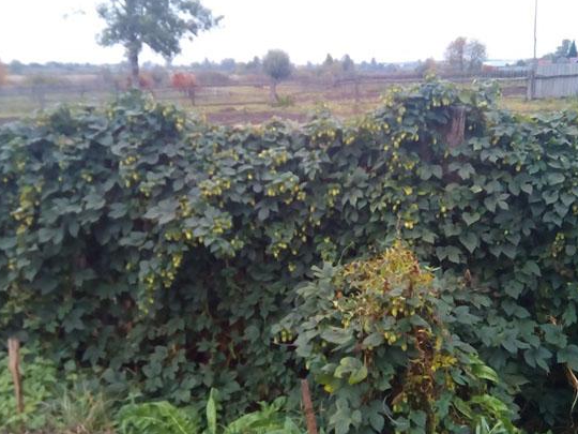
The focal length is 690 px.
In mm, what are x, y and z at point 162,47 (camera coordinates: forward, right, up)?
(25935, -4691, 6261)

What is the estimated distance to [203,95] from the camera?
10270 millimetres

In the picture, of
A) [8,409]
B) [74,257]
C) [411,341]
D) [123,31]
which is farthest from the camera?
[123,31]

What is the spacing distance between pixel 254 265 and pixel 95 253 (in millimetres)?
1185

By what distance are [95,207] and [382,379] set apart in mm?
2440

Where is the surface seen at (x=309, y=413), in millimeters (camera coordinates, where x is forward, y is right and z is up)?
(3083, 95, -888)

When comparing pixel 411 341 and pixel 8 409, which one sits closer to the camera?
pixel 411 341

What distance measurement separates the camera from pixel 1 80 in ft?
36.5

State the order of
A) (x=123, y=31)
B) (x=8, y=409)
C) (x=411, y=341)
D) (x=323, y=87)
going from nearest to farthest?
(x=411, y=341), (x=8, y=409), (x=323, y=87), (x=123, y=31)

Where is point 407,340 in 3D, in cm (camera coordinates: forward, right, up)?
(300, 52, -54)

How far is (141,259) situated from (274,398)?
1.27 meters

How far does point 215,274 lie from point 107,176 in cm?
101

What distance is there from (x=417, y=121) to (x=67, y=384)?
280cm

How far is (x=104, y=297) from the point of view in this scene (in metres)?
4.76

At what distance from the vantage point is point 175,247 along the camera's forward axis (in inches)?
169

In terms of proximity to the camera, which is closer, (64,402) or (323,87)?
(64,402)

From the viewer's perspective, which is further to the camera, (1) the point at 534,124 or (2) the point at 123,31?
(2) the point at 123,31

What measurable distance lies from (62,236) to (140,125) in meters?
0.91

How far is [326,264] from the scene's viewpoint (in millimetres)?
3679

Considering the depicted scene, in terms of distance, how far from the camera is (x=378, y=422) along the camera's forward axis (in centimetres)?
292

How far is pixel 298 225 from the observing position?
14.5ft

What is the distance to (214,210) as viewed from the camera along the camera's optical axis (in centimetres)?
428

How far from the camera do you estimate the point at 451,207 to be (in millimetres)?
4157
